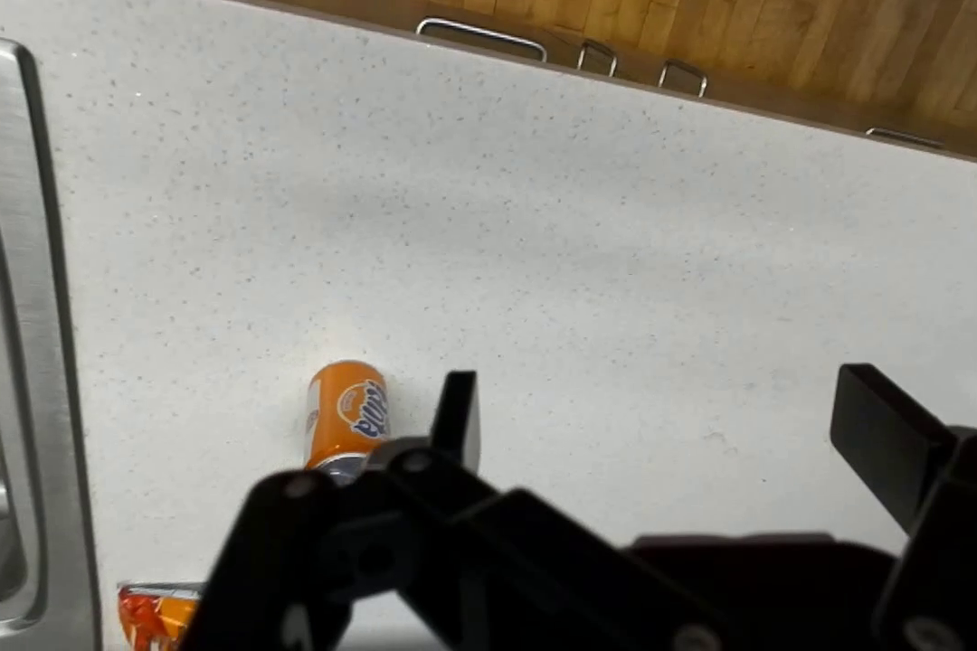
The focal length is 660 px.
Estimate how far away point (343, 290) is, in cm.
46.1
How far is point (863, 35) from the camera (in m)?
1.373
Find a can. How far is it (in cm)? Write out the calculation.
Position in the image: (346, 426)
Endpoints: (306, 422), (387, 423)
Apparent size = √((387 − 306)² + (423 − 422)²) = 81 px
Actual size ≈ 5.4 cm
Distance = focal length × actual size ÷ apparent size = 660 × 5.4 ÷ 81 = 44.0 cm
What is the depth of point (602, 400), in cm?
57.2
